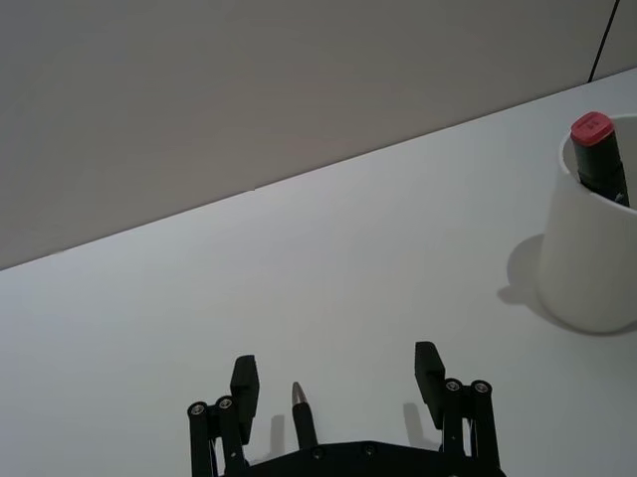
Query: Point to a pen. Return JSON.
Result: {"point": [304, 422]}
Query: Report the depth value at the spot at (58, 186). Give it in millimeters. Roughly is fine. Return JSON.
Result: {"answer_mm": 317}
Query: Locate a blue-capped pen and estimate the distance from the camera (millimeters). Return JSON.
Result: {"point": null, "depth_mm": null}
